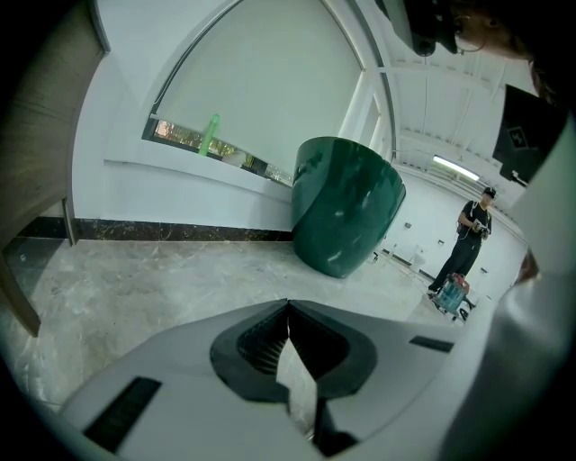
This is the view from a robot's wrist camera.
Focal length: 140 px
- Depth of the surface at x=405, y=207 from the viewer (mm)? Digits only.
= 3272
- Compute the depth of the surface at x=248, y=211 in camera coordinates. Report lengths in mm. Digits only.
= 819
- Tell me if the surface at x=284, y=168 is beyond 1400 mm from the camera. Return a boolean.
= false
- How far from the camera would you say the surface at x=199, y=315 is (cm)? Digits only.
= 31.8
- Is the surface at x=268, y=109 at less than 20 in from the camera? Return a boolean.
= false
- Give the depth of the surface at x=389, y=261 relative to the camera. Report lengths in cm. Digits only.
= 260.9
